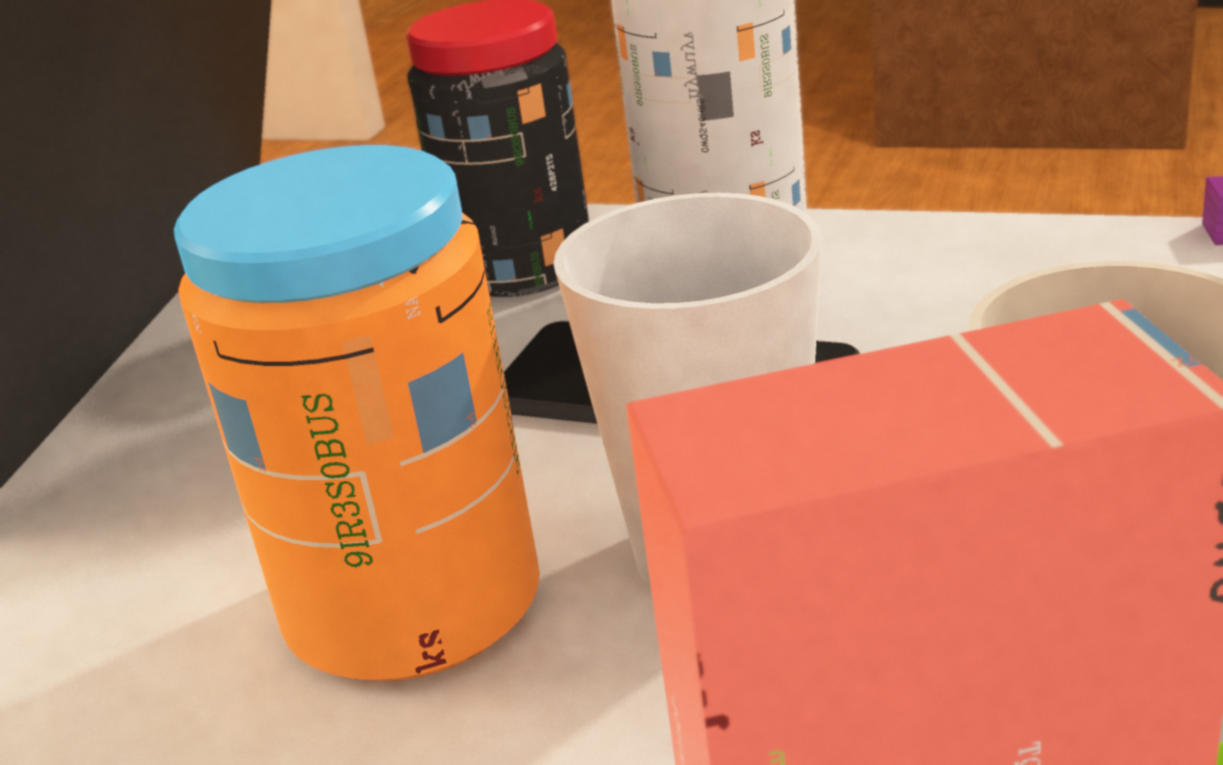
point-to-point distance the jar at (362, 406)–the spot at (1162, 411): 23.1 centimeters.
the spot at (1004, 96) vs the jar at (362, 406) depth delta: 225.3 centimeters.
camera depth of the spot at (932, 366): 23.7 centimeters.
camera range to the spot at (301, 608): 43.4 centimeters.
